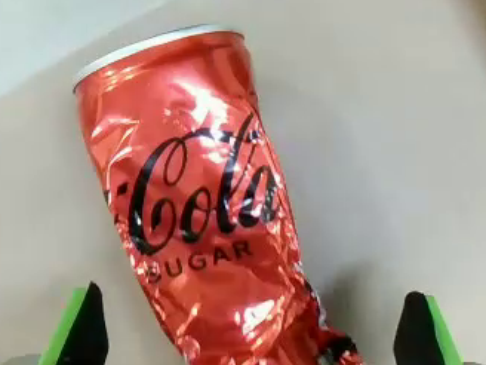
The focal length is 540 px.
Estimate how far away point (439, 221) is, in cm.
17.5
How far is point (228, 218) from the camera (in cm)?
12.9
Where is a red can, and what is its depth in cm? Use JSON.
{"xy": [222, 270], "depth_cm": 13.0}
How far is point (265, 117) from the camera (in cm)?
17.5
